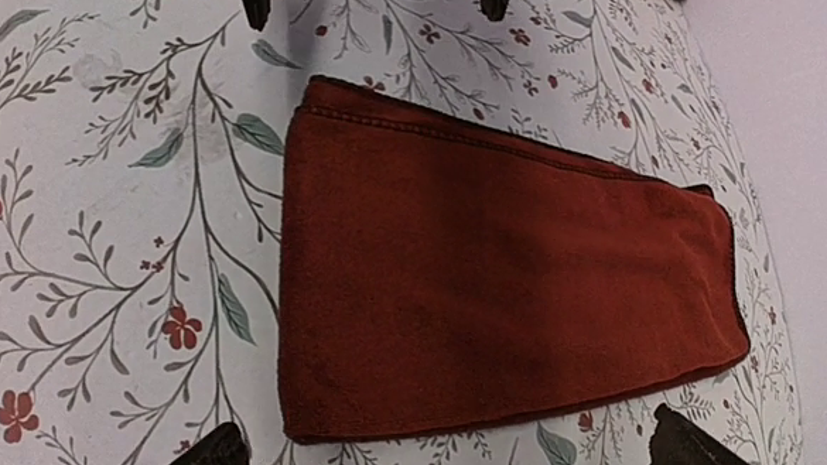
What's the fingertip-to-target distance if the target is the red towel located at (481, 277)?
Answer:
4.9 in
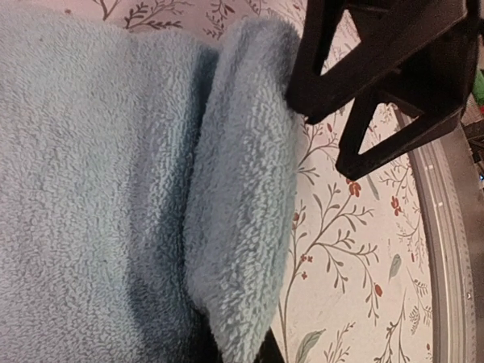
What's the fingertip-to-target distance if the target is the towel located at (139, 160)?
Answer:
3.0 in
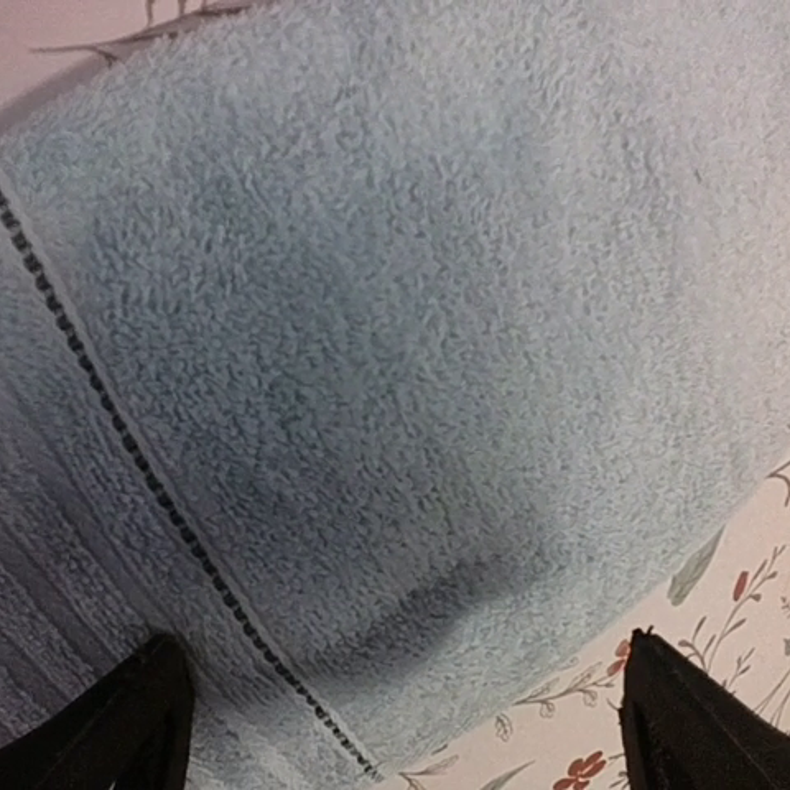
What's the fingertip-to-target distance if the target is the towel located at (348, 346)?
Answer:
2.4 in
